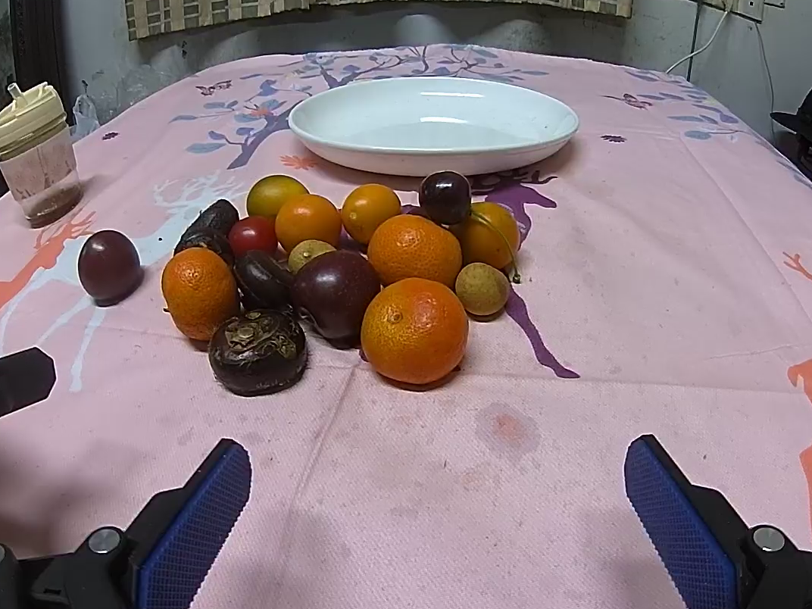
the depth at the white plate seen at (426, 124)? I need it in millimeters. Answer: The depth is 436 mm.
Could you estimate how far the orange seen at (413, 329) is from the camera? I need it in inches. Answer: 6.9 in or so.
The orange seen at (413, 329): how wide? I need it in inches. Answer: Around 1.6 in across.
